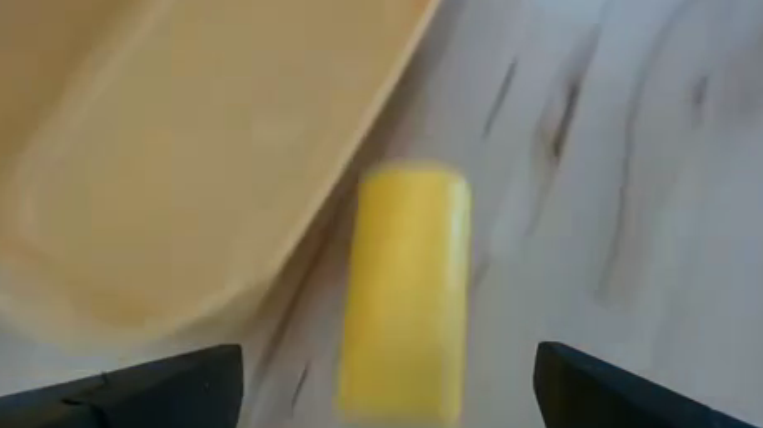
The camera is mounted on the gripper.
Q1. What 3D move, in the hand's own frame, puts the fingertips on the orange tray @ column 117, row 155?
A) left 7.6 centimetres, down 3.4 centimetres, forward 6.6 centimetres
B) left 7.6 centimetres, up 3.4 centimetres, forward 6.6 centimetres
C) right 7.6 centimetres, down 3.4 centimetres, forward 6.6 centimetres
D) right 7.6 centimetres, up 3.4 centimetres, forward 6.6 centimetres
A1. B

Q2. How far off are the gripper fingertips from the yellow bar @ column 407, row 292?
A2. 1.9 centimetres

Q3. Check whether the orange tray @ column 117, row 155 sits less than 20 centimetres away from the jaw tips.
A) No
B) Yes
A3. B

